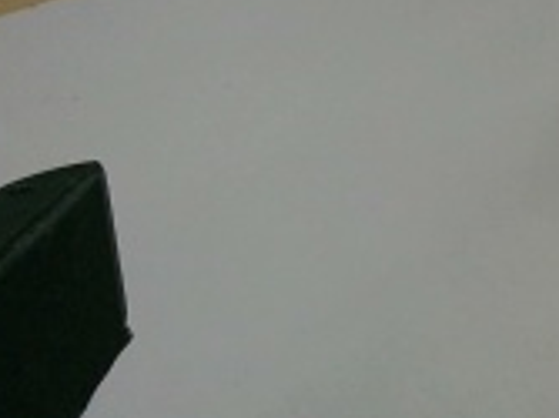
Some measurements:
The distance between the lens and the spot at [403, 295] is 23 centimetres.
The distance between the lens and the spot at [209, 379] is 22 centimetres.
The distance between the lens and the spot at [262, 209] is 28 centimetres.
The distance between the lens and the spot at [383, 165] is 29 centimetres.
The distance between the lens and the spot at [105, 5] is 46 centimetres.
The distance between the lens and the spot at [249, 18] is 41 centimetres.
